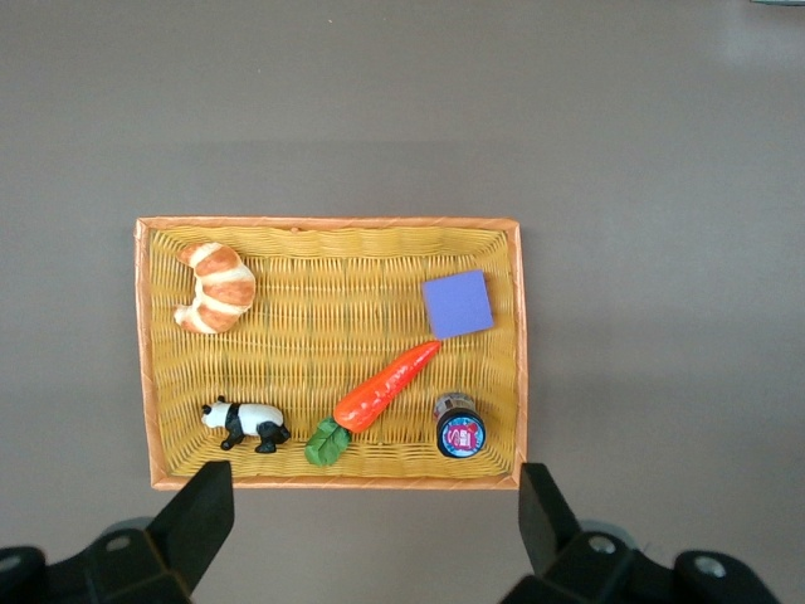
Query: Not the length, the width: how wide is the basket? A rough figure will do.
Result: 276 millimetres
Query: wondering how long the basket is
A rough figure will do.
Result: 396 millimetres
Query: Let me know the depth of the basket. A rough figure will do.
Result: 558 millimetres
